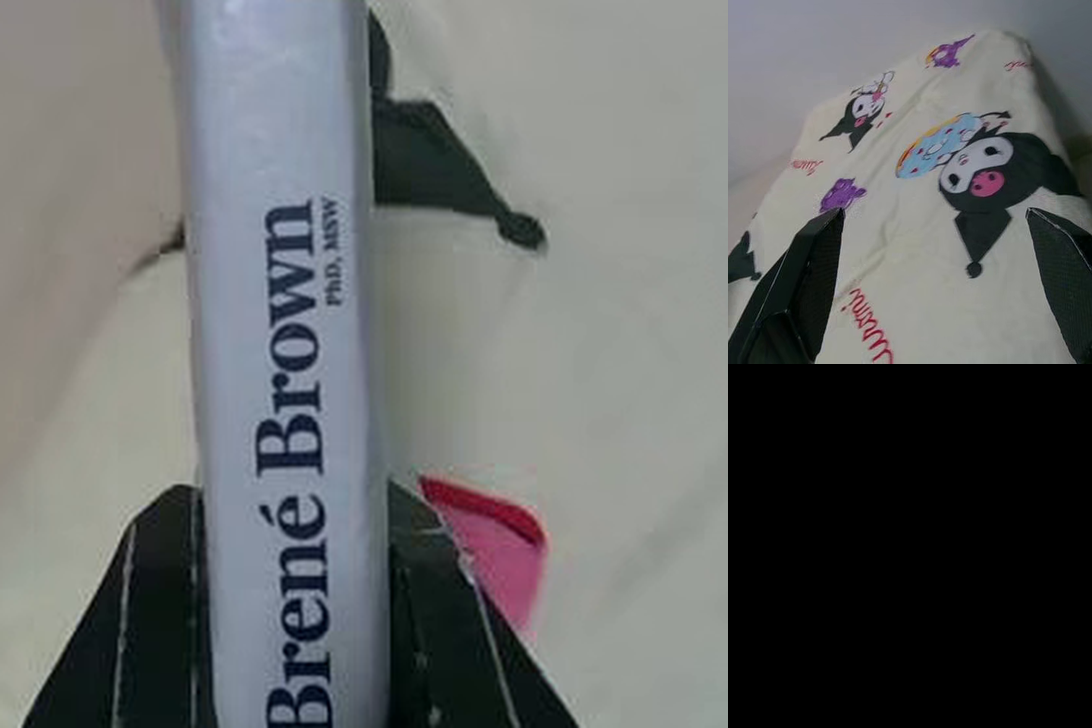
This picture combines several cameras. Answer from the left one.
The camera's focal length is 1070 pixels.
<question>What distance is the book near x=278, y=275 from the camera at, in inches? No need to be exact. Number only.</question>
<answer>3</answer>
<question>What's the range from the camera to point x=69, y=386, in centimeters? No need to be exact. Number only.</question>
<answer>43</answer>
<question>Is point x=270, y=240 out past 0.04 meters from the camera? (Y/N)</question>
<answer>Y</answer>
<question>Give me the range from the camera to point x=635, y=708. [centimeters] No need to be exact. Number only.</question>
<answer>30</answer>
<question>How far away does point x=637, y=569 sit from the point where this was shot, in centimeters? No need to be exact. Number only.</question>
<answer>32</answer>
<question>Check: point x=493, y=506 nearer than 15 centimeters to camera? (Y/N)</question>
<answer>N</answer>
